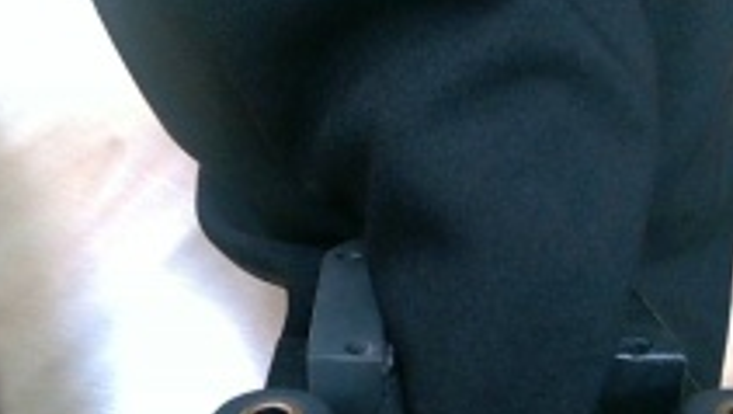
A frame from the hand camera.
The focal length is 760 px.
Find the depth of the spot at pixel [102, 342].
The depth of the spot at pixel [102, 342] is 0.197 metres.
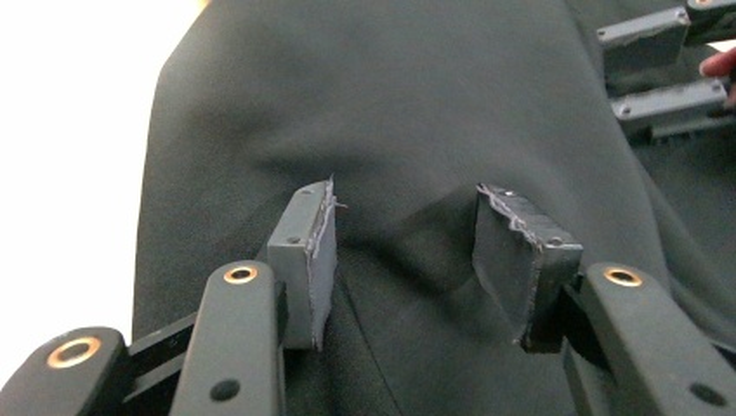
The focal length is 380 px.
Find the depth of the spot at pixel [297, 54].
The depth of the spot at pixel [297, 54] is 0.141 metres.
